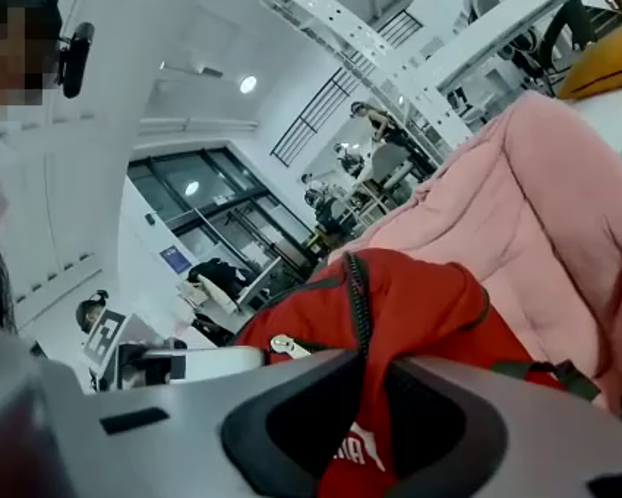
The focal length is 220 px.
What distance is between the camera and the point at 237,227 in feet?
16.223

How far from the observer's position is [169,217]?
13.460 ft

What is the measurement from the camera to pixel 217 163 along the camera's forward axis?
5702 millimetres

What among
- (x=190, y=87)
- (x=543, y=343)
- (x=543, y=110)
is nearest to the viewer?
(x=543, y=110)

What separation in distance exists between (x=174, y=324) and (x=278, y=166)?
5079mm

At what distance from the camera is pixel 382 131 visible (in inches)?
106.03

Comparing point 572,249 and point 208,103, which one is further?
point 208,103

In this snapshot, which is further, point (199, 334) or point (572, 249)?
point (199, 334)

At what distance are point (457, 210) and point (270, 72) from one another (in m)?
6.822

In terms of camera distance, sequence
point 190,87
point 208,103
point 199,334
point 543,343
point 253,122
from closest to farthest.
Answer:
point 543,343
point 199,334
point 190,87
point 208,103
point 253,122

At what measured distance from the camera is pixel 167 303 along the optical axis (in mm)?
2820

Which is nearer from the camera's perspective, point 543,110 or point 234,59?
point 543,110

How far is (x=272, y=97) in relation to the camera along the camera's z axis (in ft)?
18.398

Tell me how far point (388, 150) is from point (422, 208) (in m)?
1.952

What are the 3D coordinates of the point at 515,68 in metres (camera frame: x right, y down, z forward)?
(2.909, -2.857, 1.816)

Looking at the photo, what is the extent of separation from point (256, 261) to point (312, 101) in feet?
14.316

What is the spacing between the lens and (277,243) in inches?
206.83

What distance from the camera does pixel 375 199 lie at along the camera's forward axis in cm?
233.6

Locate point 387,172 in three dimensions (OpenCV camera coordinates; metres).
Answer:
(0.777, -0.821, 2.151)

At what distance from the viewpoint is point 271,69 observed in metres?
5.045

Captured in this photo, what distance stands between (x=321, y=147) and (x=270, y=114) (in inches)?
70.81

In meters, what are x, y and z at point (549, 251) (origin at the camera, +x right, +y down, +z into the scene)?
(0.400, 0.006, 0.238)

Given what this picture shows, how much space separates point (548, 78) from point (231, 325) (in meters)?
5.350
